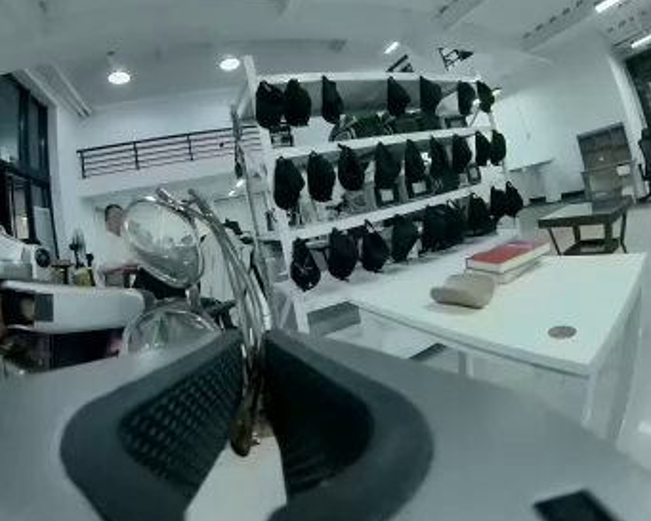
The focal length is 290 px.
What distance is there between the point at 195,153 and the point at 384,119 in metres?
5.513

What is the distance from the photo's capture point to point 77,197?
4.921 m

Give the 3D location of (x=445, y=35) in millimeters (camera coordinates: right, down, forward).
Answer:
(1497, -2387, 2579)

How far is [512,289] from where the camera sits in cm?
82.4

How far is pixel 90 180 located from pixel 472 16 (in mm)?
7872

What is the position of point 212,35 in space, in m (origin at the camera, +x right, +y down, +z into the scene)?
(-0.790, -1.657, 1.590)

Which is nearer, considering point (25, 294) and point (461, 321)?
point (25, 294)

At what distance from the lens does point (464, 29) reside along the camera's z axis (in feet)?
8.863

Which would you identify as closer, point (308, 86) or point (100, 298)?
point (100, 298)

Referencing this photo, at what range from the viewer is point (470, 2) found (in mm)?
2090

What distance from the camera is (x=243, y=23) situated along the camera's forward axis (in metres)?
1.635

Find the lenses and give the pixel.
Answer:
[159, 247]

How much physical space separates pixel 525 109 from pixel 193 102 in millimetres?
7191

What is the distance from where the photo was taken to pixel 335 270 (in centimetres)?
148.9

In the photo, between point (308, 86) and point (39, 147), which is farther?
point (39, 147)

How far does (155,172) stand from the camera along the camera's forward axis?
223.83 inches

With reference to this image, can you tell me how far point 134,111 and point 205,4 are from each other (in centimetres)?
542.9

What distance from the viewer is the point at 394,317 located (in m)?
0.909
